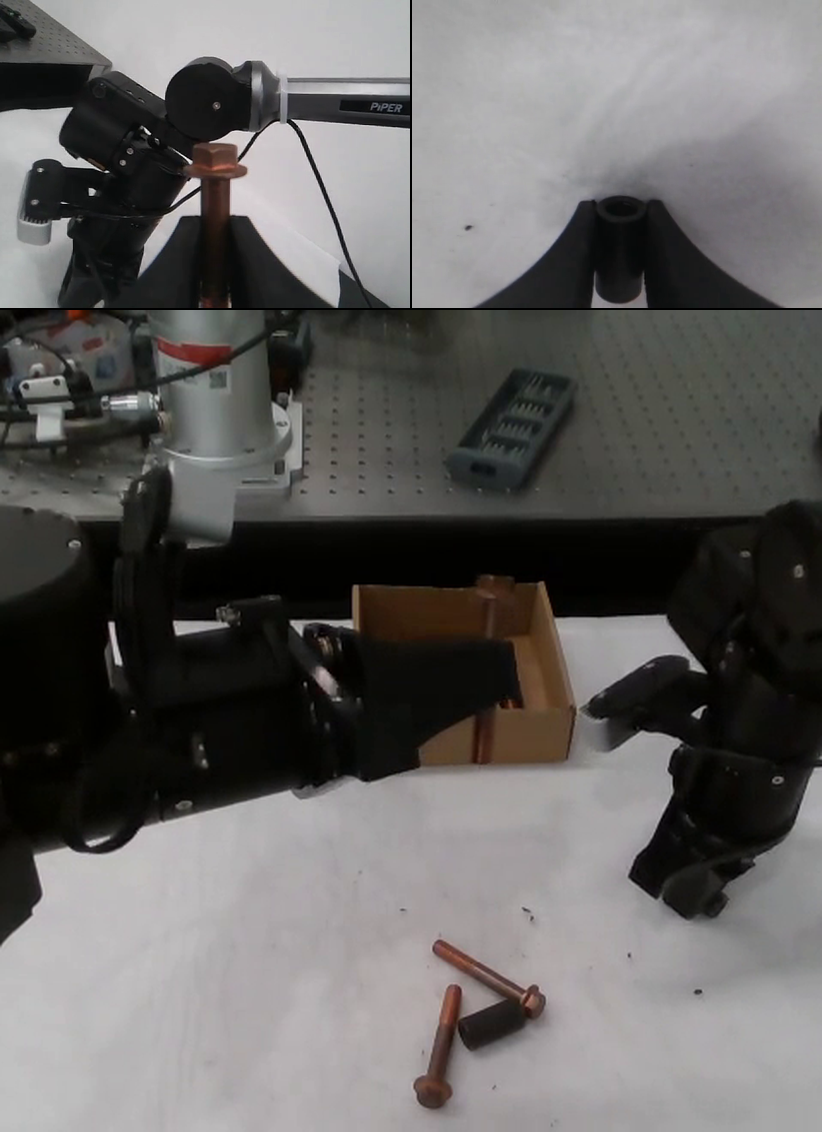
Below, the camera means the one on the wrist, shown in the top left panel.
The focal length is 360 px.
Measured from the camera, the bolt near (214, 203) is 10.4 centimetres away.
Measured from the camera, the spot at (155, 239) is 50.0 centimetres away.
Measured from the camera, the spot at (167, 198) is 28.1 centimetres away.
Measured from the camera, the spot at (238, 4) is 68.4 centimetres away.
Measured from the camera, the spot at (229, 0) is 68.9 centimetres away.
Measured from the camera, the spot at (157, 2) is 75.0 centimetres away.
